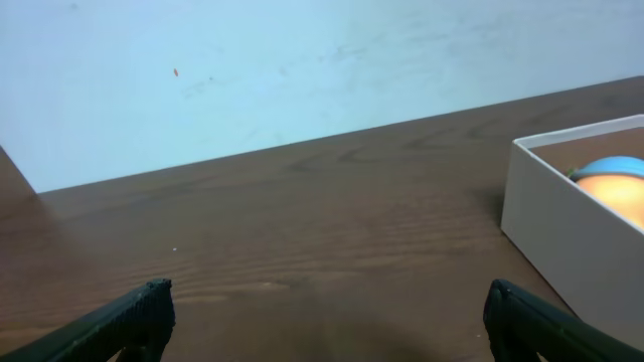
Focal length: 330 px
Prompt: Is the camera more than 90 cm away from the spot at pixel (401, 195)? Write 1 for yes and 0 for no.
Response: 0

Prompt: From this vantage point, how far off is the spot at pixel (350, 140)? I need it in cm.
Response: The estimated depth of the spot at pixel (350, 140) from the camera is 59.1 cm.

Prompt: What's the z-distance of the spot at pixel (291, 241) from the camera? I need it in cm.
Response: From the viewpoint of this photo, the spot at pixel (291, 241) is 38.1 cm away.

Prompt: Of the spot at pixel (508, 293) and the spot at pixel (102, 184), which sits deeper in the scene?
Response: Out of the spot at pixel (508, 293) and the spot at pixel (102, 184), the one further from the camera is the spot at pixel (102, 184).

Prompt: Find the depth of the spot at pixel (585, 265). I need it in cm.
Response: The spot at pixel (585, 265) has a depth from the camera of 22.3 cm.

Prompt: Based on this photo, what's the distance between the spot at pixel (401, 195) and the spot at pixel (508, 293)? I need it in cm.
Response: Straight-line distance, the spot at pixel (401, 195) to the spot at pixel (508, 293): 34.3 cm.

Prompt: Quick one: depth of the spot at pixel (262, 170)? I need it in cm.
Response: The camera sees the spot at pixel (262, 170) at a depth of 55.1 cm.

